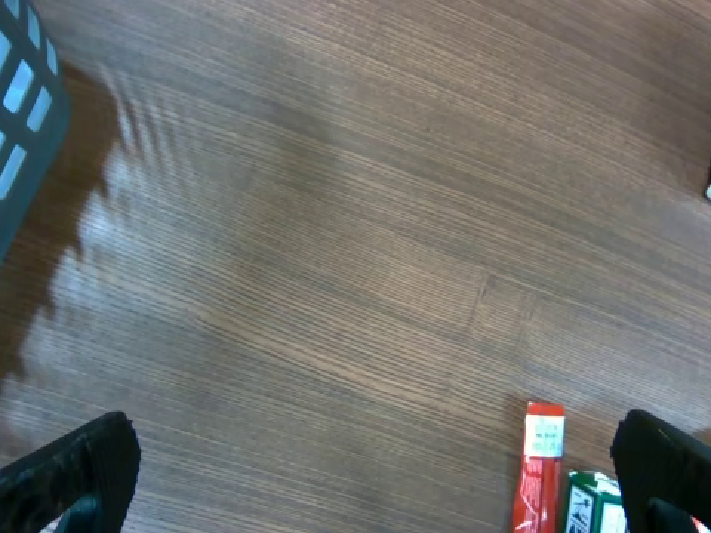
[request] Are the fingers to the left of the red stick pack at 541,471? Reply YES or NO.
[reply] YES.
[request] Can you tell me whether the gripper should move up or down in the image to get closer to the red stick pack at 541,471?
[reply] Down.
